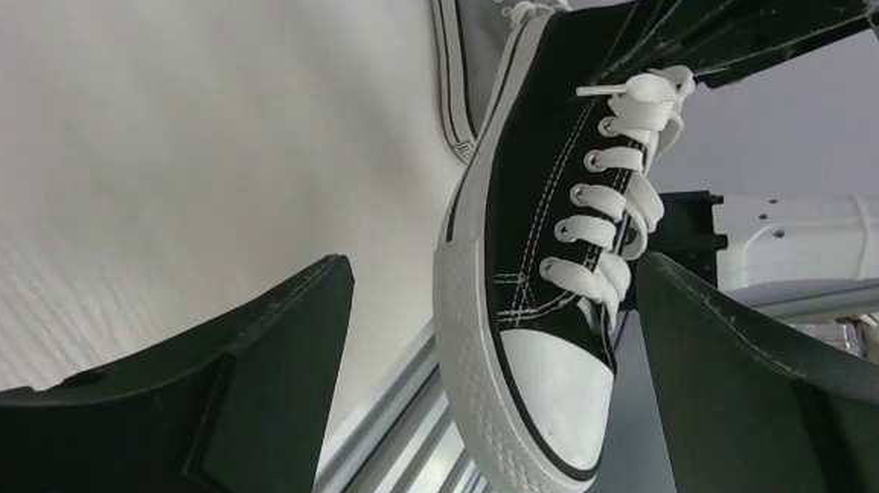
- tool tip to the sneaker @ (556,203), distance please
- 8.8 cm
